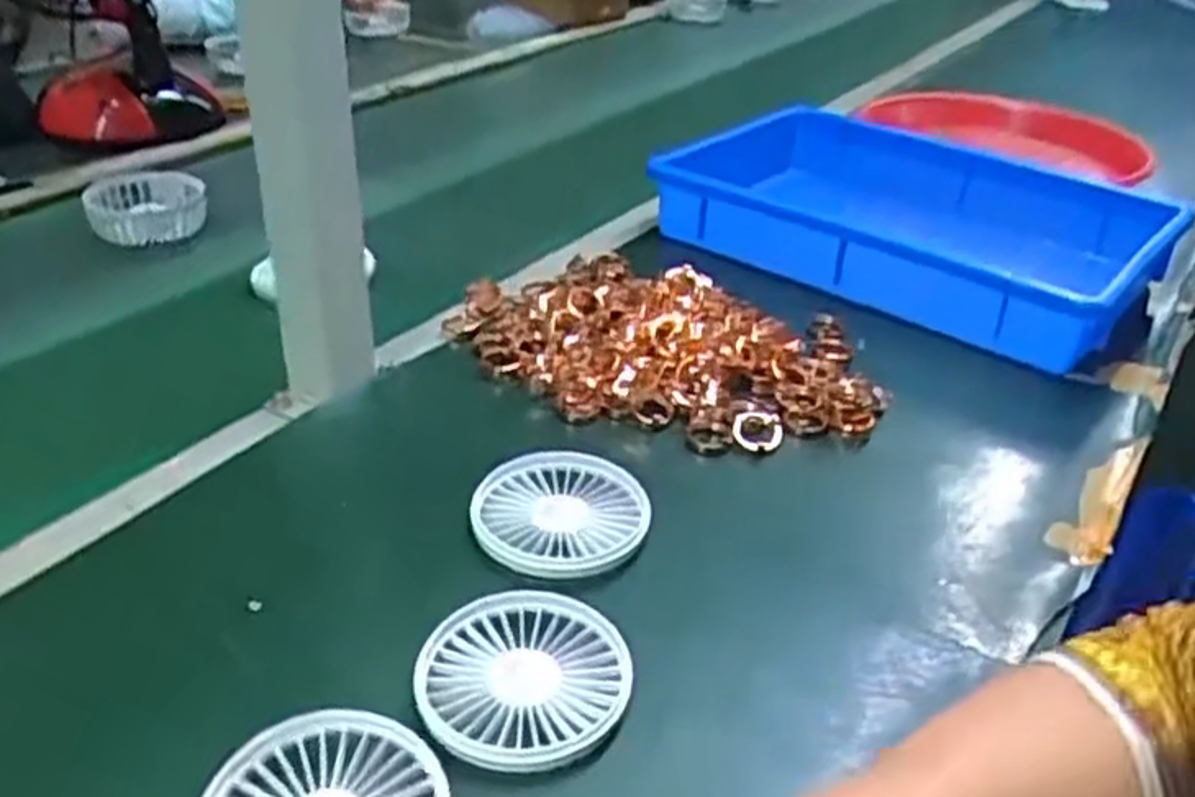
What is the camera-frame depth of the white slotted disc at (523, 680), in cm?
43.7
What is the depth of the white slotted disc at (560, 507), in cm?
52.8
